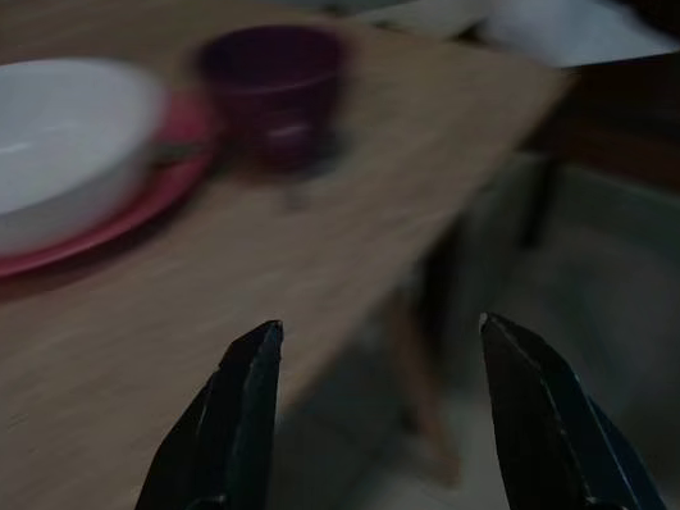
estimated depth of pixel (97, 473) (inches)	7
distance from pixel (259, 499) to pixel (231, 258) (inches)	7
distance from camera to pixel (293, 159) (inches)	12
